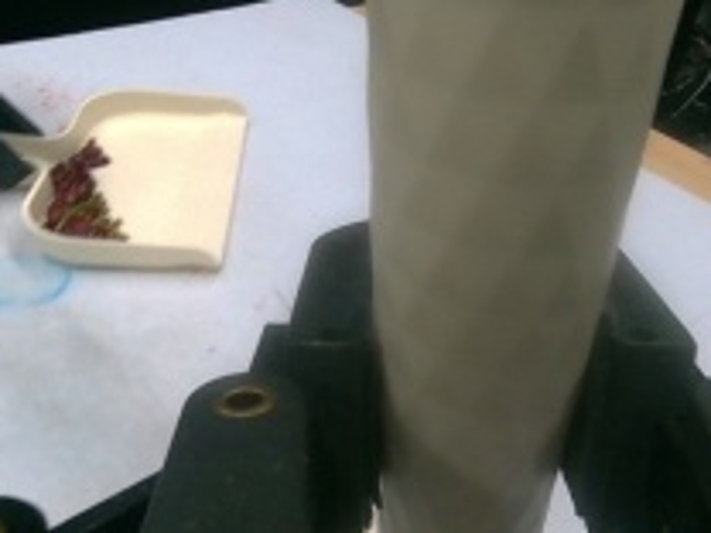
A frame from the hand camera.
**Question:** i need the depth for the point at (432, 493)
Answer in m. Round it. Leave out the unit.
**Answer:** 0.09

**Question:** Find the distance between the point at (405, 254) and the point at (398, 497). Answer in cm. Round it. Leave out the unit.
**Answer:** 4

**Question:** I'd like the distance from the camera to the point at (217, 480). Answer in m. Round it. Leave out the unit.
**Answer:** 0.06

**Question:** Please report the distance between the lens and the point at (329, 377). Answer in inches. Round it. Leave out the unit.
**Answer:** 3

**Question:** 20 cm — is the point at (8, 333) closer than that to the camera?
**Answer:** no

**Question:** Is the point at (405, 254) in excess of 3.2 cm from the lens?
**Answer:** yes

